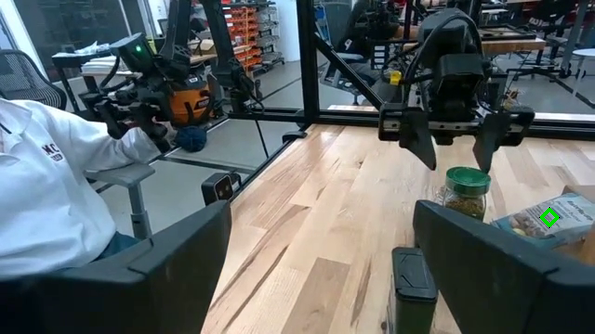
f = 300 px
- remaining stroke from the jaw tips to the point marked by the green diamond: 23.0 cm
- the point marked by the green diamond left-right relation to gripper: Right
